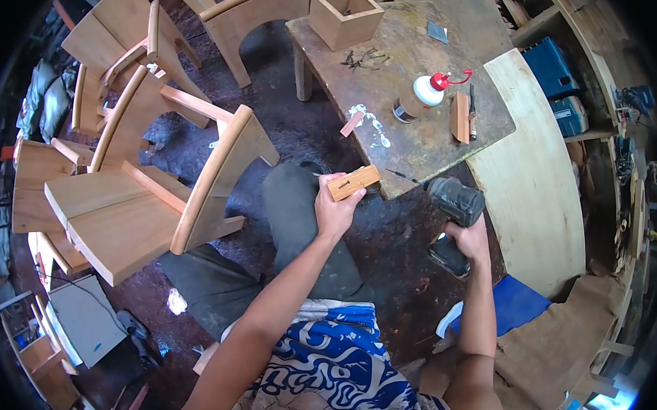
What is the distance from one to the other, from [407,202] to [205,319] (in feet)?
3.337

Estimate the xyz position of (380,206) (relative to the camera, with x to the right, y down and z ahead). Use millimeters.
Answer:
(253, 6, 1105)

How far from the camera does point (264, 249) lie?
106.6 cm

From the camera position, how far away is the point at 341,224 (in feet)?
1.474

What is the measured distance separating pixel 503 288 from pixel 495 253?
244 millimetres

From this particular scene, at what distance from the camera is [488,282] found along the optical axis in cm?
32.6

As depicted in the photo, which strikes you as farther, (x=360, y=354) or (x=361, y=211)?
(x=361, y=211)

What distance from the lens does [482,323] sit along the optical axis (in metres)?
0.310

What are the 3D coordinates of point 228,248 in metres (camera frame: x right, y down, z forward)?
(-0.487, 0.205, 1.025)

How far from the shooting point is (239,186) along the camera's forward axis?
1.022 metres

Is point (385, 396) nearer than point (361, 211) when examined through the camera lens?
Yes

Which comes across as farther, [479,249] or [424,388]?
[424,388]

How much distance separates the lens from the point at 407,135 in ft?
1.815

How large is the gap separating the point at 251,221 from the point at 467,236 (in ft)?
3.054

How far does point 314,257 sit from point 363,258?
684 millimetres

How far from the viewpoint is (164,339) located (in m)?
1.033

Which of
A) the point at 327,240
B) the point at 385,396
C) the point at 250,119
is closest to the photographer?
the point at 385,396

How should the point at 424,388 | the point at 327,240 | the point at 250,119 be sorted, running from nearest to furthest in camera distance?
1. the point at 327,240
2. the point at 250,119
3. the point at 424,388

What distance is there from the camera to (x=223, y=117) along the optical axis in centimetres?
58.7

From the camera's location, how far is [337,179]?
454mm

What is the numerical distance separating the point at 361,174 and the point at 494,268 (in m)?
1.241

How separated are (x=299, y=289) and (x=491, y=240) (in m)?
1.341

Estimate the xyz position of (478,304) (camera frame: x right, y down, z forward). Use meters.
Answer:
(0.274, 0.176, 0.323)
